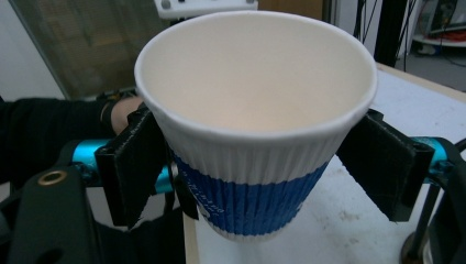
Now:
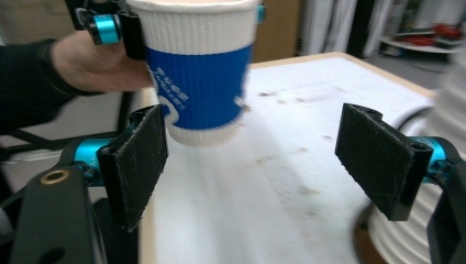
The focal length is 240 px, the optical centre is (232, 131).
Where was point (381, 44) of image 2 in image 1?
[413, 43]
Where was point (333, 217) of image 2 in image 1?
[377, 243]
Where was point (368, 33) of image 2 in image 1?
[398, 36]
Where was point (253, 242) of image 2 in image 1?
out of view
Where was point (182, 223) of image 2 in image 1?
[225, 250]
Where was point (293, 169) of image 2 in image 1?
[331, 192]
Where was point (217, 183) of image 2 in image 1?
hidden
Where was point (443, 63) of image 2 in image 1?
out of view
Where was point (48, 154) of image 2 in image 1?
hidden
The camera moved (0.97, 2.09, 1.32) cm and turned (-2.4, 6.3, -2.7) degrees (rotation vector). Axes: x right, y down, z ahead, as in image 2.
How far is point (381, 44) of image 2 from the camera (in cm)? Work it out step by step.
Same point in image 1: (413, 43)
Lens distortion: small
Without the rotation = (413, 43) rotated by (2.4, -6.3, 2.7) degrees = (381, 46)
Parallax in y = 46 − 44 = 2 px, too small to triangulate
Depth by eye ≈ 270.1 cm
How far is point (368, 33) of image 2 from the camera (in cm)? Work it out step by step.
Same point in image 1: (398, 36)
Lens distortion: small
Without the rotation = (398, 36) rotated by (2.4, -6.3, 2.7) degrees = (368, 38)
Parallax in y = 38 − 33 = 5 px, too small to triangulate
Depth by eye ≈ 136.9 cm
